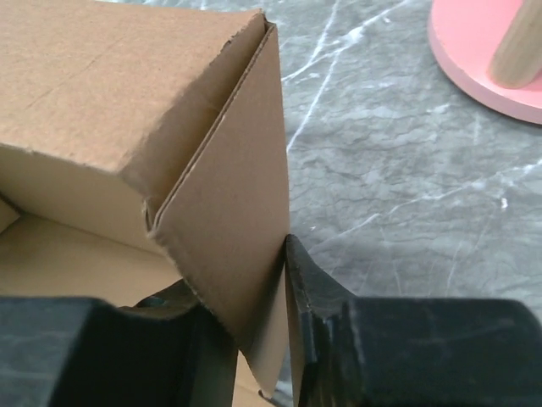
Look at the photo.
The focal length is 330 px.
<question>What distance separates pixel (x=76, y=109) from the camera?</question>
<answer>Approximately 6.2cm</answer>
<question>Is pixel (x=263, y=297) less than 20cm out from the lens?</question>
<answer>Yes</answer>
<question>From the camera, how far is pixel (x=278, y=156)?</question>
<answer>Approximately 11.4cm</answer>
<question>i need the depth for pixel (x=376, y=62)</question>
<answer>Approximately 27.9cm</answer>
